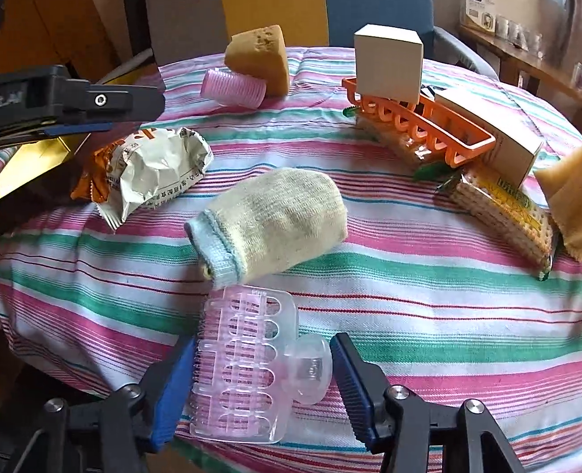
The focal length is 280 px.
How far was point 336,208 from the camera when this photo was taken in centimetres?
12.5

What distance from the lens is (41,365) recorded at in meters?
0.14

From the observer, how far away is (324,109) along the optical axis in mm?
262

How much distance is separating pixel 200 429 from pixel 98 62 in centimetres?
173.8

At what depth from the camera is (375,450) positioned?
0.06m

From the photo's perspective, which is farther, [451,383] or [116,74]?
[116,74]

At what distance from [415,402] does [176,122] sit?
329 mm

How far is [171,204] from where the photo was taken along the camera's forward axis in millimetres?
192

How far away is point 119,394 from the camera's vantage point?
0.06 meters

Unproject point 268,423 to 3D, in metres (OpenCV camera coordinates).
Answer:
(-0.008, 0.076, 0.094)

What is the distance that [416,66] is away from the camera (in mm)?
153

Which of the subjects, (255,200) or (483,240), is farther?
(483,240)

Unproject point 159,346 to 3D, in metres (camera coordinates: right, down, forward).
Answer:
(-0.070, 0.058, 0.127)

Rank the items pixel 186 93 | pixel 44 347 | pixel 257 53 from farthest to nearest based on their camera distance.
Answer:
pixel 186 93, pixel 257 53, pixel 44 347

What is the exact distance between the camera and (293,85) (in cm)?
31.0

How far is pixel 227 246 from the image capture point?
4.39 inches

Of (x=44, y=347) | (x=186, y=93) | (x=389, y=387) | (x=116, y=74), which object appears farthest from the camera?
(x=116, y=74)

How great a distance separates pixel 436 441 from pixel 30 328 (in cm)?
26.8

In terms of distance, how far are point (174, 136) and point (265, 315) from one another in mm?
147

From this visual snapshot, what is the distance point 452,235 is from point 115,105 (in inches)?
7.26

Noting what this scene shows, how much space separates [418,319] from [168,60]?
1.28m

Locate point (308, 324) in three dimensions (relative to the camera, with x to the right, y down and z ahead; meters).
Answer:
(0.009, 0.042, 0.126)

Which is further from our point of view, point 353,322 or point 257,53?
point 257,53
